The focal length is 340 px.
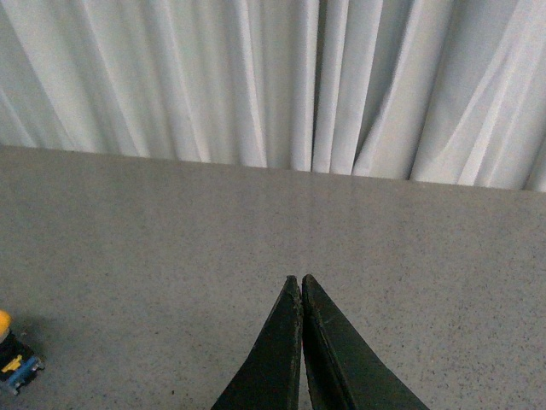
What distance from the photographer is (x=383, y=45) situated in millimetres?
483

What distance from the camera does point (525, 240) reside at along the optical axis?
1.488ft

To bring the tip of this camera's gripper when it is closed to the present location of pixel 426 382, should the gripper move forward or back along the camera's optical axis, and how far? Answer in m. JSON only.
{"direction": "forward", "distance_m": 0.198}

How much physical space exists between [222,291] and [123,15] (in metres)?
0.505

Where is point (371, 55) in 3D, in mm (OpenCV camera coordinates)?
(140, -218, 480)

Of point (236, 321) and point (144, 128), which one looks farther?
point (144, 128)

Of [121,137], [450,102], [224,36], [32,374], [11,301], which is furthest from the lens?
[121,137]

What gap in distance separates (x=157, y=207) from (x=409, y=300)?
15.74 inches

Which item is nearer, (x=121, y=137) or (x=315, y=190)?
(x=315, y=190)

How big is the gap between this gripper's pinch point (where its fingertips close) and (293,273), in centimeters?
32.3

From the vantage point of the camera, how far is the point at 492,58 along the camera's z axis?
0.438 meters

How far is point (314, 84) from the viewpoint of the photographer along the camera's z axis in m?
0.545

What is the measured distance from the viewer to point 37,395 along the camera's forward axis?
300mm

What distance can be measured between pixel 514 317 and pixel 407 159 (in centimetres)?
32.2

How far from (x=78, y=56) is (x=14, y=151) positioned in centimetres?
29.0

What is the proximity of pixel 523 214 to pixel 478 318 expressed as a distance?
244 mm

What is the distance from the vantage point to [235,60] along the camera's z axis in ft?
1.800

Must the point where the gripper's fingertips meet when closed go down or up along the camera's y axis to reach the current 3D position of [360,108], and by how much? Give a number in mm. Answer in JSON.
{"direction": "up", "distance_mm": 180}

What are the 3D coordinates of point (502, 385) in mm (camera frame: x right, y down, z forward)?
(199, 154, 293)

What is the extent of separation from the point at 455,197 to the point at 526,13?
259 millimetres

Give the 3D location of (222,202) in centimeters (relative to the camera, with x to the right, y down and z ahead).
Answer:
(-8.4, -1.2, 56.3)

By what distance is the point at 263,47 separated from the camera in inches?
21.78

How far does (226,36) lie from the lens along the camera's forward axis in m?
0.543

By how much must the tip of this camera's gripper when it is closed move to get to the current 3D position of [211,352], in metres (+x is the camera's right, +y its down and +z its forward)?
(-0.068, 0.117, 0.230)

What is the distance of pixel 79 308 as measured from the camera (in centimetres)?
38.0

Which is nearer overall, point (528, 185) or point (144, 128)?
point (528, 185)

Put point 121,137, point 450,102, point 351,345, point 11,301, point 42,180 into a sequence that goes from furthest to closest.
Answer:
1. point 121,137
2. point 42,180
3. point 450,102
4. point 11,301
5. point 351,345
